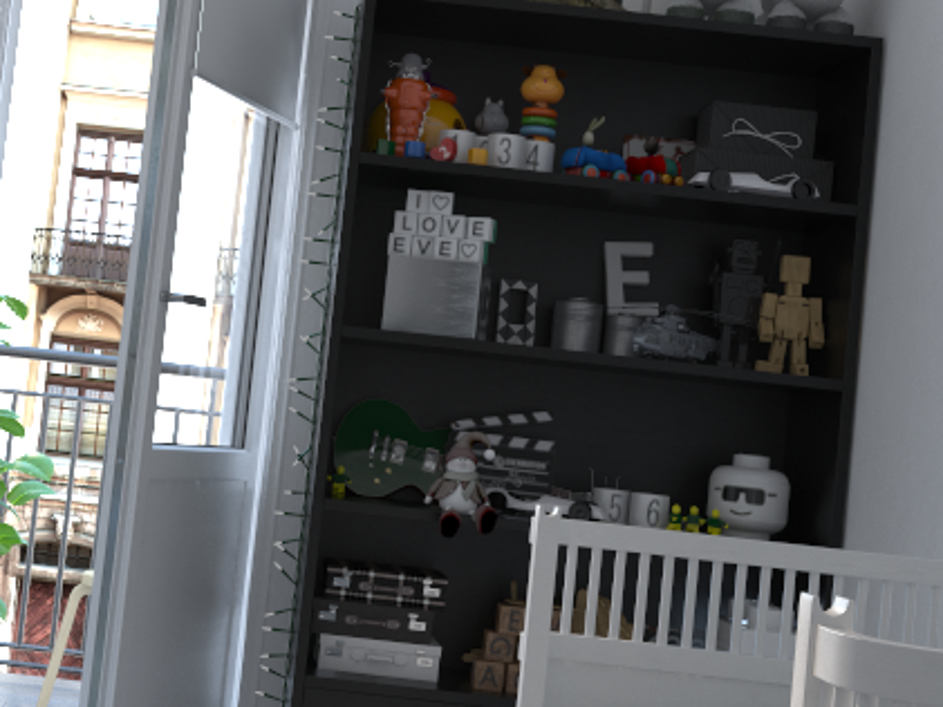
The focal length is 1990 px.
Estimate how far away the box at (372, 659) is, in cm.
359.1
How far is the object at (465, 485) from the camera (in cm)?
342.6
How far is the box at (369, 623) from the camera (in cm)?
359.6
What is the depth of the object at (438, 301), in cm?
356.4
